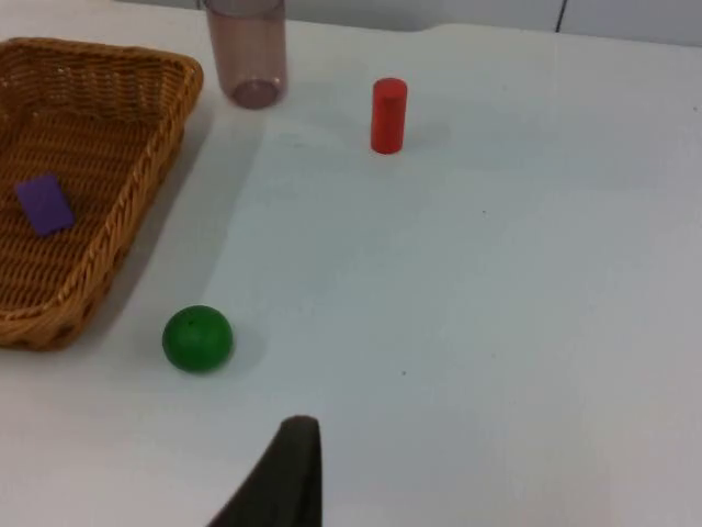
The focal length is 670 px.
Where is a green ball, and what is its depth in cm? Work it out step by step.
Location: (196, 338)
Endpoints: (173, 315), (223, 365)
Size in pixels = sqrt((223 - 173)**2 + (365 - 315)**2) = 71 px
Real size ~ 4.5 cm
Distance from the camera = focal length * real size / size in pixels = 670 * 4.5 / 71 = 42.5 cm
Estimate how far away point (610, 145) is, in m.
0.605
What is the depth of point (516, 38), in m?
0.721
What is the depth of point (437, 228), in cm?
53.4
